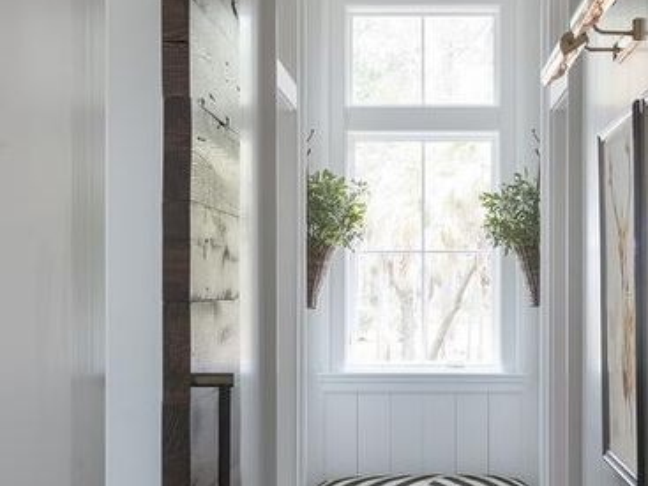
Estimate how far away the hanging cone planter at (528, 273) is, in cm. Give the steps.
Edge pixels: (525, 247), (537, 307)
Physical size ≈ 28.0 cm
Size in the image = sqrt((537 - 525)^2 + (307 - 247)^2) = 61 px
Focal length ≈ 1180 px
Depth = focal length * physical size / size in the image = 1180 * 28.0 / 61 = 541.6 cm
